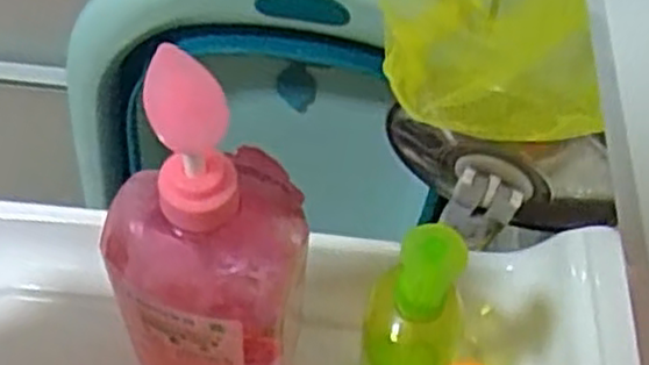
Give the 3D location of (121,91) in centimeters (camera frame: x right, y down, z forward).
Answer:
(-22.7, -10.2, 96.4)

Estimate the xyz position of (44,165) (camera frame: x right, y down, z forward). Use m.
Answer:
(-0.347, -0.021, 1.063)

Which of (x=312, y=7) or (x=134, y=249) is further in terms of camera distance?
(x=312, y=7)

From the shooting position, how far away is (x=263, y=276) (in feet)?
1.33

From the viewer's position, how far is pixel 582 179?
1.773 ft

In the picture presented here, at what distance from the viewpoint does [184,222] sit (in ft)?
1.25

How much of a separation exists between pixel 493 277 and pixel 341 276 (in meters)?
0.10

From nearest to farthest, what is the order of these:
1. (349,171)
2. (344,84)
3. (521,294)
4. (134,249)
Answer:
(134,249)
(521,294)
(344,84)
(349,171)

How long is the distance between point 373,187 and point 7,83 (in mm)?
449

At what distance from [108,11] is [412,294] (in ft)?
1.83

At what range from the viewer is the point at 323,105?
0.96m

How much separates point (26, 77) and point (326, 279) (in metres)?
0.57

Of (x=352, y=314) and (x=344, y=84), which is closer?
(x=352, y=314)

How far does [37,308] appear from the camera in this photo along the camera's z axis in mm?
587

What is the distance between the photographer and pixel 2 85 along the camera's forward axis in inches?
39.72

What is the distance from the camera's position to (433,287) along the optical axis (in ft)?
1.45

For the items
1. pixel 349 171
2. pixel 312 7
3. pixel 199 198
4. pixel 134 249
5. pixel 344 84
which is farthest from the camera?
pixel 349 171

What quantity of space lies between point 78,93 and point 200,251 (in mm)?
649

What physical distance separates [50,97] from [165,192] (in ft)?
2.25

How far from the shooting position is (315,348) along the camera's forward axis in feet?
1.87

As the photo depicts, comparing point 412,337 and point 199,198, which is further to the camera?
point 412,337

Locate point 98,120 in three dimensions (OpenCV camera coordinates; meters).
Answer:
(-0.266, -0.073, 1.009)

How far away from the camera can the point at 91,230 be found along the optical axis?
590 millimetres
